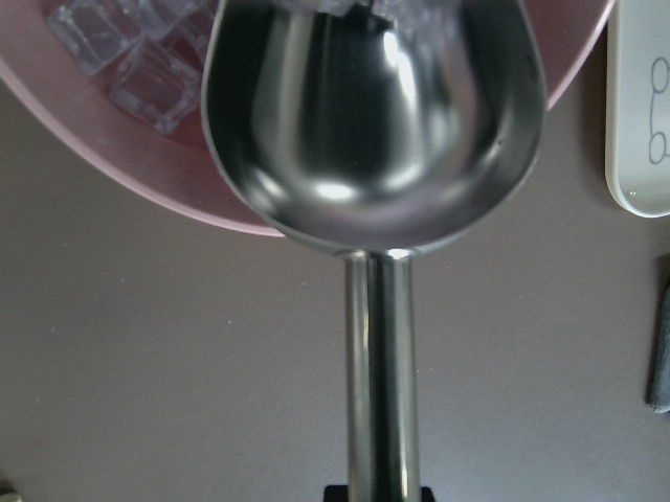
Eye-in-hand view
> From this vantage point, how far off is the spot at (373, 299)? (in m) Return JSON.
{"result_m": 0.110}
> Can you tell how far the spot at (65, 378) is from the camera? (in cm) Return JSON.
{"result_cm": 24.2}
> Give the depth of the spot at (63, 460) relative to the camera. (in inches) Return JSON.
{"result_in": 9.9}
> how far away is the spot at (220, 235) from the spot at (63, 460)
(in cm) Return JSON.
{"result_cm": 14.5}
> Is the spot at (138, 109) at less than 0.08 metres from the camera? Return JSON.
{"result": false}
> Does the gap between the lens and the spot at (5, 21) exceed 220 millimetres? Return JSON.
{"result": false}
